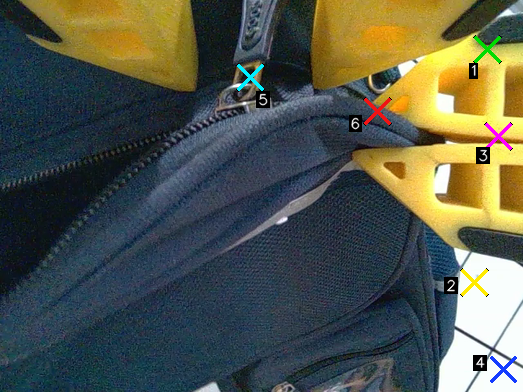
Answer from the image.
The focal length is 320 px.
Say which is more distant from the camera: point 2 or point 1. Point 2
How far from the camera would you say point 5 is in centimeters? 8.9 cm
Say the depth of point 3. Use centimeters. 7.3 cm
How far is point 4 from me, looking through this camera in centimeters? 38.0 cm
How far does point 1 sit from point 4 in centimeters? 45.6 cm
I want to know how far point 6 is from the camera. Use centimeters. 7.8 cm
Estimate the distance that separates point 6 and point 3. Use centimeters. 2.7 cm
